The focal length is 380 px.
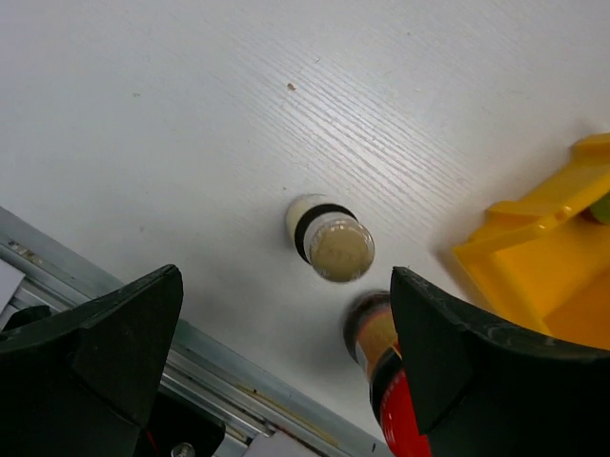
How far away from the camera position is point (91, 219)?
0.976ft

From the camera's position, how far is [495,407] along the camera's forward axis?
0.068 meters

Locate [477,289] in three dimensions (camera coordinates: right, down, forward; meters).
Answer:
(0.154, 0.050, 0.319)

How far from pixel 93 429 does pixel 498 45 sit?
35.5 cm

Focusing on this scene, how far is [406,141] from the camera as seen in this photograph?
302mm

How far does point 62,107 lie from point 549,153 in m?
0.394

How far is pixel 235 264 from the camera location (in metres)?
0.307

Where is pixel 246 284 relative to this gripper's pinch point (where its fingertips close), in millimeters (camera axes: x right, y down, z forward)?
(-37, 26, 160)

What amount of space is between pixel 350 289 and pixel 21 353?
267 mm

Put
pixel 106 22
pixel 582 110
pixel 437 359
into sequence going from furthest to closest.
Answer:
pixel 582 110 > pixel 106 22 > pixel 437 359

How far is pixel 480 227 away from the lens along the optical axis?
0.313 meters

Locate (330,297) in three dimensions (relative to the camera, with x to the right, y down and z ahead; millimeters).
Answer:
(27, 55, 314)

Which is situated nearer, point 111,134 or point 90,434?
point 90,434

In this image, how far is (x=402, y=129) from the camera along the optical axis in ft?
0.987

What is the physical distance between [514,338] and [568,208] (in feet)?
0.675

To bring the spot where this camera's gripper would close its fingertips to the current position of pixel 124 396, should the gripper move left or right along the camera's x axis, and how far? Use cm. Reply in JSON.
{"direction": "left", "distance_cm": 4.2}

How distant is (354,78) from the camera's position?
295 millimetres

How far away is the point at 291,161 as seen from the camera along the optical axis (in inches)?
11.81

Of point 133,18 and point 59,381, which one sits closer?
point 59,381

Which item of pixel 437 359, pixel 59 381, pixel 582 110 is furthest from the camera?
pixel 582 110

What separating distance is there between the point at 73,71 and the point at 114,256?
0.146 meters

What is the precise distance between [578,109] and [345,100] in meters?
0.194

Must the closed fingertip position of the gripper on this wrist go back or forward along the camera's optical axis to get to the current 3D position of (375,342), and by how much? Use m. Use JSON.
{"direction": "forward", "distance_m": 0.092}

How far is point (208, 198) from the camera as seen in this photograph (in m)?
0.300

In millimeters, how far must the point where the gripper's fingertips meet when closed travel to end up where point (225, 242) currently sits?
164

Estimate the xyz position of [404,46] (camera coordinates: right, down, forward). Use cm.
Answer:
(8.4, -14.7, 29.3)

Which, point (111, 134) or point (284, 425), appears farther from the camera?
point (284, 425)
